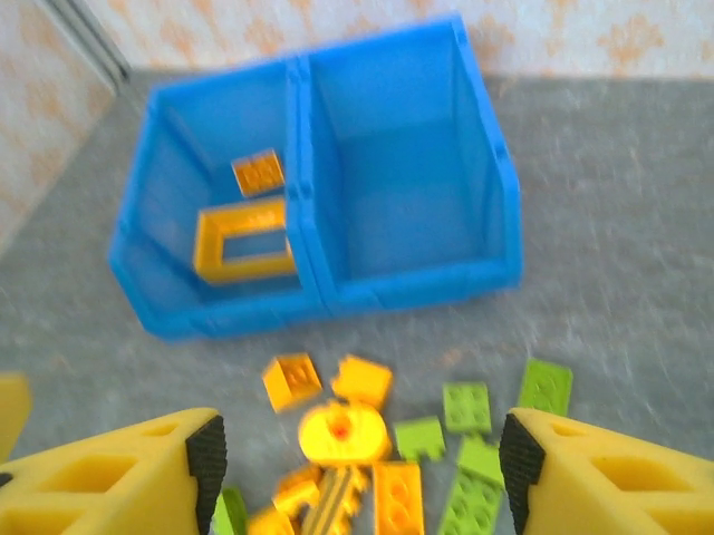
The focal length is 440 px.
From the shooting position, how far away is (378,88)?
0.440 m

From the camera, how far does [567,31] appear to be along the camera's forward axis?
44.8 centimetres

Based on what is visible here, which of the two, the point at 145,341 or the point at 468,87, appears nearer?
the point at 468,87

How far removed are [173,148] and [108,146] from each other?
0.724 feet

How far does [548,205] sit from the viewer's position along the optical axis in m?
0.405

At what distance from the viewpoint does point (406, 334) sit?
14.61 inches

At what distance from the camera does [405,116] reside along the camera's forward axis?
0.472 meters

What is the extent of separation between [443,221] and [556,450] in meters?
0.355

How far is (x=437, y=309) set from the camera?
377 mm

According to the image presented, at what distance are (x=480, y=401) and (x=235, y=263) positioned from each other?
244 mm

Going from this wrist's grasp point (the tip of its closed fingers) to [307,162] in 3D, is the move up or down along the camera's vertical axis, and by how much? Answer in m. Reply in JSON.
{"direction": "up", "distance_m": 0.114}

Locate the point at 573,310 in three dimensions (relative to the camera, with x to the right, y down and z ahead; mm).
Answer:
(173, 38, 353)

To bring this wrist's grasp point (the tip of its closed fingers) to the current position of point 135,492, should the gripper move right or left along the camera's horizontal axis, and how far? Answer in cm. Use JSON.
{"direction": "left", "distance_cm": 3.2}

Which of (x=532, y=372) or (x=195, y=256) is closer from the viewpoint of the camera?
(x=532, y=372)

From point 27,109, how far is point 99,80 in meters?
0.128

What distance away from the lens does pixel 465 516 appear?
0.290m

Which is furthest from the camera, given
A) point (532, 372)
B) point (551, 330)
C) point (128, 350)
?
point (128, 350)

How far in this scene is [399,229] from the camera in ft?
1.381

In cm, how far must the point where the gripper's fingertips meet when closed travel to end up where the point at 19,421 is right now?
15.4

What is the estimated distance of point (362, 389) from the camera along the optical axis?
0.340 meters

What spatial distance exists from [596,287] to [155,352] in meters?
0.398

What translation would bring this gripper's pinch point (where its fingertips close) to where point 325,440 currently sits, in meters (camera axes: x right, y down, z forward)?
(-0.026, 0.091, 0.217)

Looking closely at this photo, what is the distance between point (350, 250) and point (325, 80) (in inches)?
6.62

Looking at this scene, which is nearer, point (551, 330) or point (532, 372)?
point (532, 372)

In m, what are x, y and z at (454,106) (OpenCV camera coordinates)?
(0.097, -0.164, 0.453)

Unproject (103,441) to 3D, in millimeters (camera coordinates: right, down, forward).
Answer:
(-44, 30, 73)

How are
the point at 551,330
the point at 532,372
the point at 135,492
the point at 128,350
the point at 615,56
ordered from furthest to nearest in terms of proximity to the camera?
the point at 615,56 > the point at 128,350 > the point at 551,330 > the point at 532,372 > the point at 135,492
